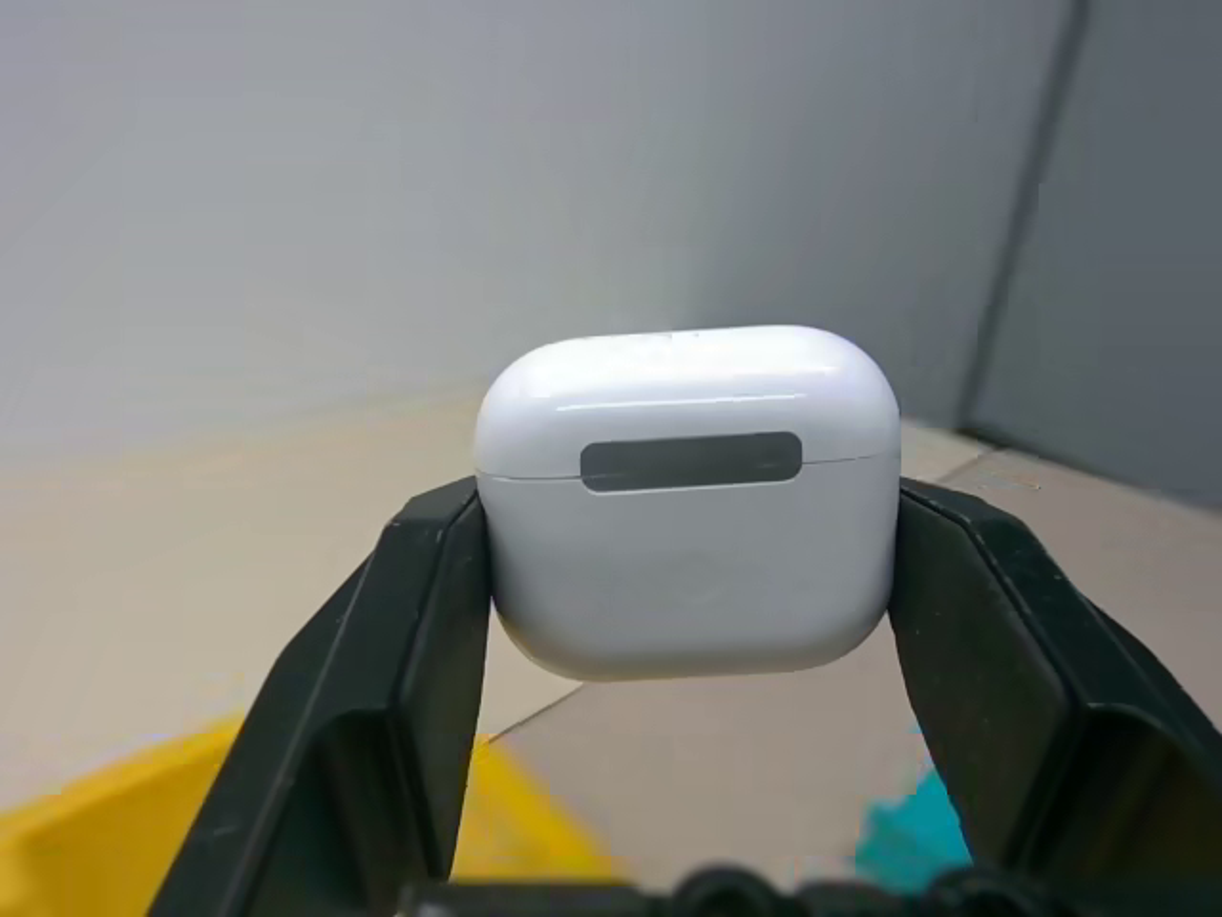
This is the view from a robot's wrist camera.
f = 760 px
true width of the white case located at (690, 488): 0.046 m
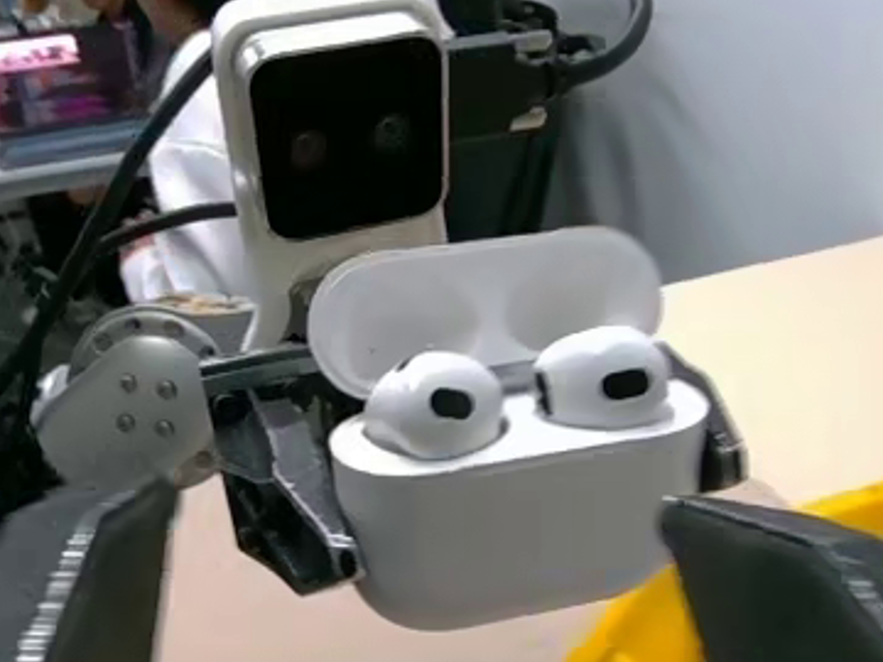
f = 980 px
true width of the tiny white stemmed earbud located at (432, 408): 0.017 m
